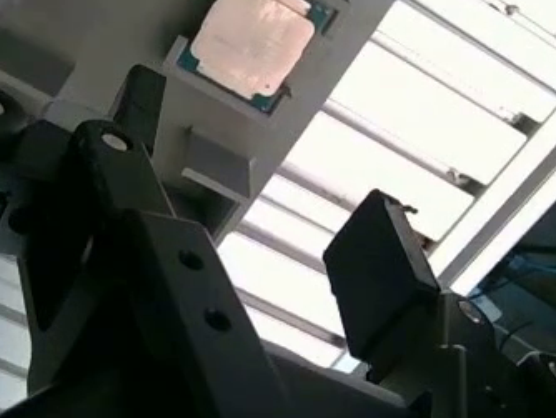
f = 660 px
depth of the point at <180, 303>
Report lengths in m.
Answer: 0.077
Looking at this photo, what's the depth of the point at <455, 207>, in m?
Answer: 0.353
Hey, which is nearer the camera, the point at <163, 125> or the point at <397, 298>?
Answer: point at <397, 298>
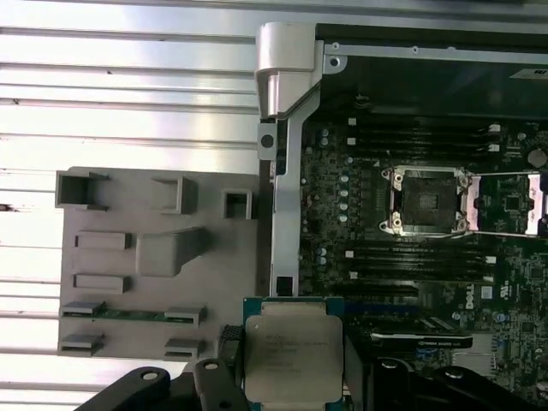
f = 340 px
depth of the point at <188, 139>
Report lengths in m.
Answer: 0.378
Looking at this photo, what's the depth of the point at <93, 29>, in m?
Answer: 0.378
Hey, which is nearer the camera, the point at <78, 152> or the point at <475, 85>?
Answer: point at <475, 85>
